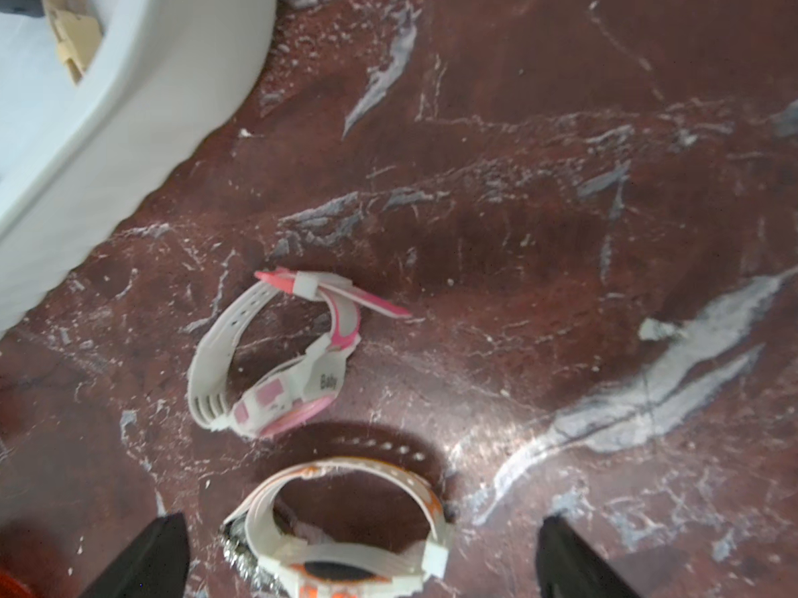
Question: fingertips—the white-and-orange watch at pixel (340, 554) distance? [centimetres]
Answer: 5.8

